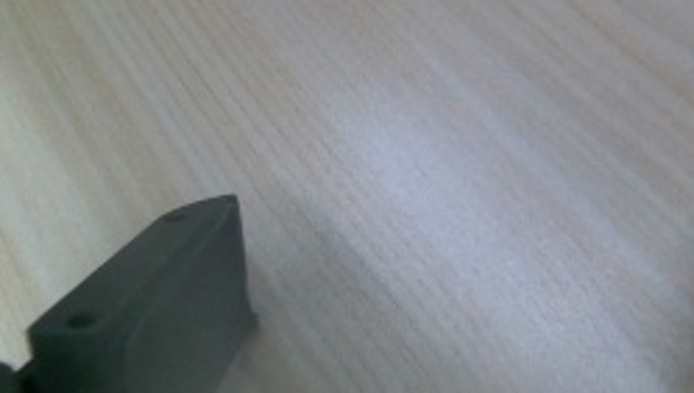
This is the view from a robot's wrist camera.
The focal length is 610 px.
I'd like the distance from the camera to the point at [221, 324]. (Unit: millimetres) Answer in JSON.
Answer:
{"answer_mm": 87}
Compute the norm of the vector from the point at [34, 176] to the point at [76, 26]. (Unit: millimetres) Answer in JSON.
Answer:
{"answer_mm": 34}
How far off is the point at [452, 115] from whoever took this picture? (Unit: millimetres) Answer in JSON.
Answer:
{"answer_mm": 116}
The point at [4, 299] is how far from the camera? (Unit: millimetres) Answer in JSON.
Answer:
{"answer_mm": 116}
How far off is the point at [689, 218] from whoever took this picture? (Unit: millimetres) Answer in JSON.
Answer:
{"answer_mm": 102}
